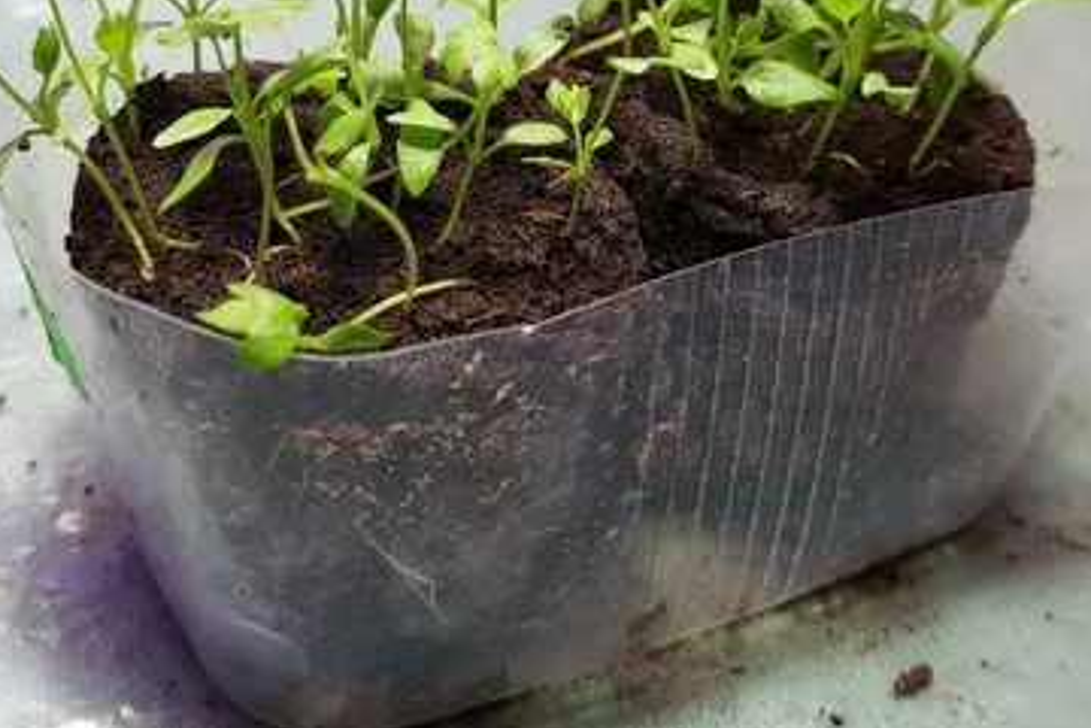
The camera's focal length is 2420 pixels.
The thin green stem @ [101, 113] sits 278 mm from the camera.
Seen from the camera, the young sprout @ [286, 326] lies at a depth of 252 mm.
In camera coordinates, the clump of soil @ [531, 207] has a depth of 290 mm.
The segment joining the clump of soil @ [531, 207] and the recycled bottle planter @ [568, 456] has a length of 30 mm.
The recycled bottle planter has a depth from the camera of 286 mm.
